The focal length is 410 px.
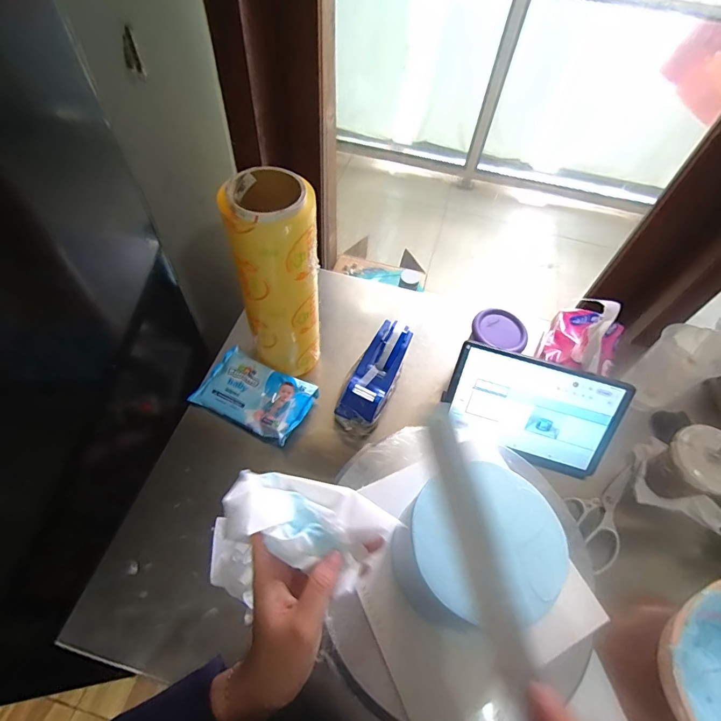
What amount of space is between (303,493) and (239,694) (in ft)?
0.421

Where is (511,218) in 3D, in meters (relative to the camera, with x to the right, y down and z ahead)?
(0.836, -0.786, 2.275)

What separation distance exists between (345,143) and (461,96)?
64.4cm

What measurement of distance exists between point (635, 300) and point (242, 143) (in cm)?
76.6

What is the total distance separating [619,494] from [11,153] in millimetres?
911

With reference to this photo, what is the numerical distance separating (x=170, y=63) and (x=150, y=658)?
2.703 feet

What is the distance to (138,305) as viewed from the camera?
75.5 cm

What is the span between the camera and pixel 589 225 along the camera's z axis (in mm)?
2168

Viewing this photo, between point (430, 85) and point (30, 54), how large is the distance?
2.132 meters

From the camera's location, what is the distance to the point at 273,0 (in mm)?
577

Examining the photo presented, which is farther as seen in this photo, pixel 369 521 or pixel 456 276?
pixel 456 276

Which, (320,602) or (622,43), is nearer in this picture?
(320,602)

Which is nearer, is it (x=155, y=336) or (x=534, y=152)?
(x=155, y=336)

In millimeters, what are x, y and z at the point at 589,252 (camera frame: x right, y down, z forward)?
(1126, -533, 2026)

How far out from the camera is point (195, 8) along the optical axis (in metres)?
0.609

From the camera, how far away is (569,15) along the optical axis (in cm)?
189.5

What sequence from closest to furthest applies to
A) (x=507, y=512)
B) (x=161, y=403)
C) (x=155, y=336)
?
(x=507, y=512), (x=161, y=403), (x=155, y=336)

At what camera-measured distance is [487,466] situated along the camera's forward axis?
1.232 feet

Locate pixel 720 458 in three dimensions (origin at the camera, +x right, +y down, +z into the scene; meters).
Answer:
(0.473, 0.129, 0.541)

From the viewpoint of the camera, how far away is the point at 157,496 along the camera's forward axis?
0.570 metres

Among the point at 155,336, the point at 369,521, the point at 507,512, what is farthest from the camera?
the point at 155,336

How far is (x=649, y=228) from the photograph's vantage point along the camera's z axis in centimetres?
73.7

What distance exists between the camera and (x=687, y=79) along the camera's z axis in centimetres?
189.9
